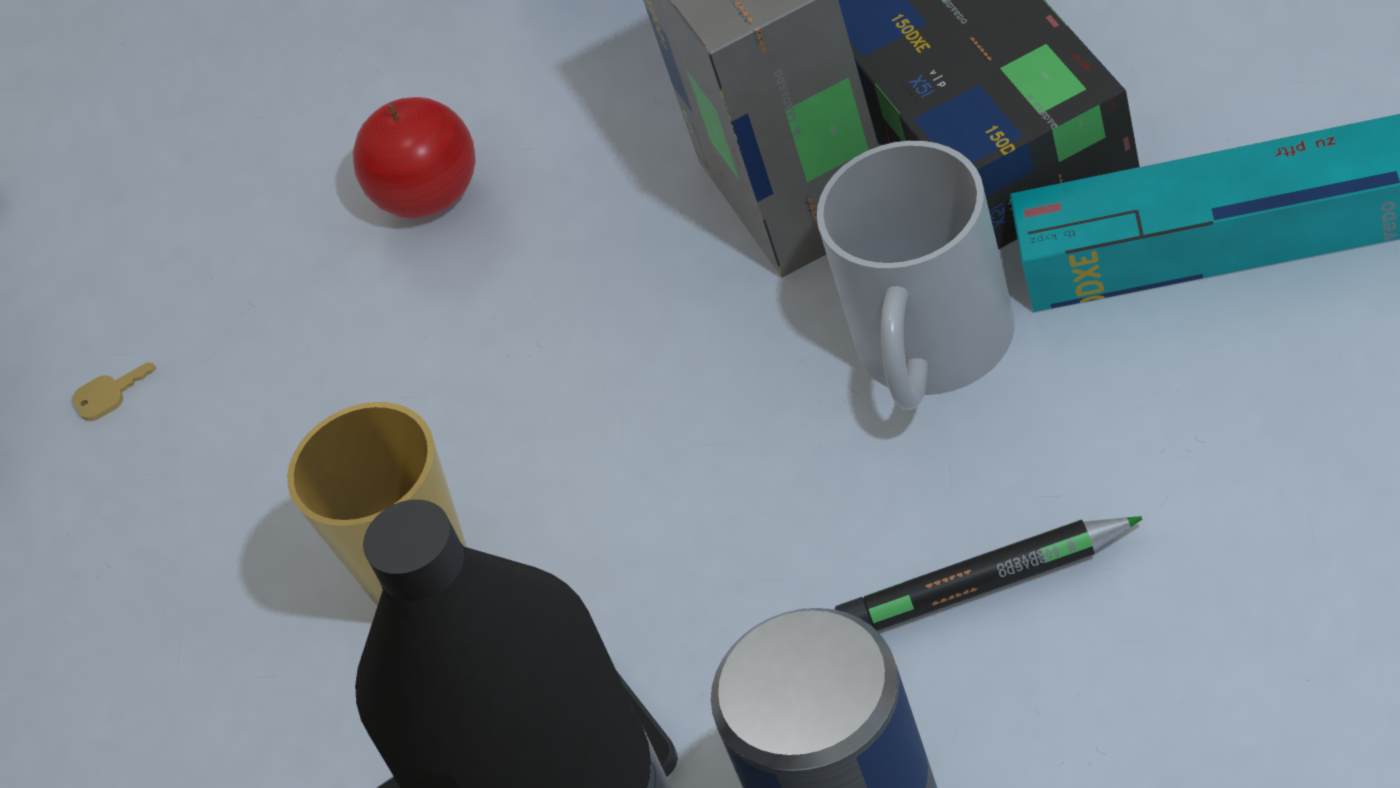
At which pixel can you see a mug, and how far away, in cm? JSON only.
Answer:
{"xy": [928, 298], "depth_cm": 131.8}

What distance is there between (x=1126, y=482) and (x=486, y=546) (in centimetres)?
29.5

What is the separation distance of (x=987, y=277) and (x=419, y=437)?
263 mm

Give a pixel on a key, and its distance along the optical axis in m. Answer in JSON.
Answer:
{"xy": [106, 392], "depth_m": 1.490}

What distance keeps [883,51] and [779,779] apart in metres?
0.428

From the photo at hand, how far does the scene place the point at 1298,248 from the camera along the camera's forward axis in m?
1.362

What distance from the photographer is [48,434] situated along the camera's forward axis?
1.486 m

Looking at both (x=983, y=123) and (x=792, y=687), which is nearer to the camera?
(x=792, y=687)

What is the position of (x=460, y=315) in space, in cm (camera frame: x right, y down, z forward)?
(-11.8, -3.9, 147.0)

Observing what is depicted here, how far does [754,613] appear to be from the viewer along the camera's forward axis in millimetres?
1317

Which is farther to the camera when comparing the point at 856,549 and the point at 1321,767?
the point at 856,549

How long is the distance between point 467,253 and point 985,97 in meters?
0.278

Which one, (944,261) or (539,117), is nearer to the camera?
(944,261)

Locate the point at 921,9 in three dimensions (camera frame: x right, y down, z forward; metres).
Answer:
(0.107, -0.186, 1.442)

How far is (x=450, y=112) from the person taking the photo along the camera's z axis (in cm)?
149.6

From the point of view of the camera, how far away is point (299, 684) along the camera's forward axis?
1352 millimetres

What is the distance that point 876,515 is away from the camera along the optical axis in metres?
1.334

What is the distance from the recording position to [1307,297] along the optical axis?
53.29 inches

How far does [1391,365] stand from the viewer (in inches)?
51.93
